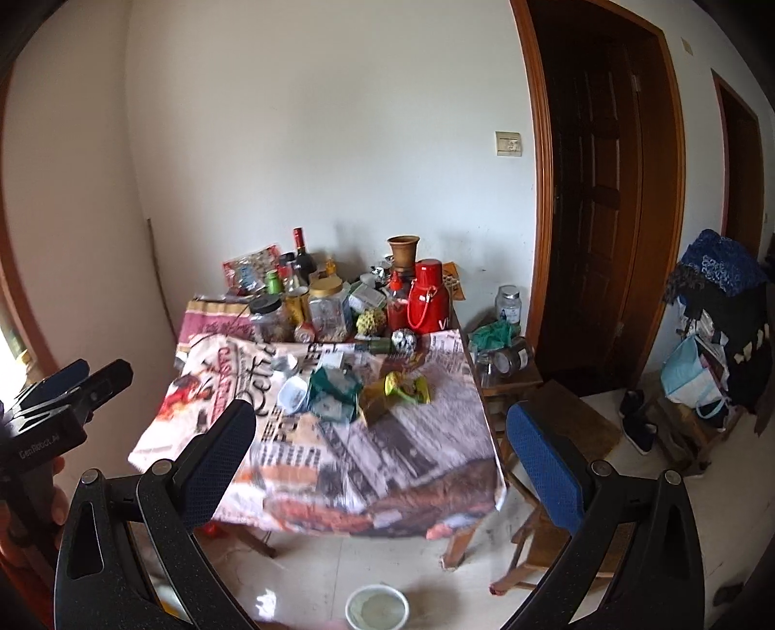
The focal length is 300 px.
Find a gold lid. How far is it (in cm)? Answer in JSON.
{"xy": [321, 287], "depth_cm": 72.6}
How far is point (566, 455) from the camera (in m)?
0.071
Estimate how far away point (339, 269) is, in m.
1.001
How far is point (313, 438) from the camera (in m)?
0.498
